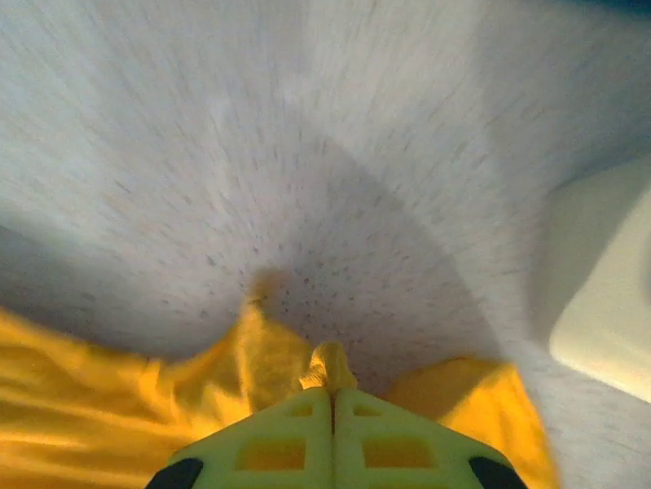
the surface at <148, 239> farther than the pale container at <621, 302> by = 0.072 metres
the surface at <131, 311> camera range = 0.266 metres
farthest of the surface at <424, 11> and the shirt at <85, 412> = The surface at <424, 11>
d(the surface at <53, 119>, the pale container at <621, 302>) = 0.335 metres
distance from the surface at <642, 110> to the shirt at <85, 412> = 0.406 metres
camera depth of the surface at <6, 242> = 0.264 metres
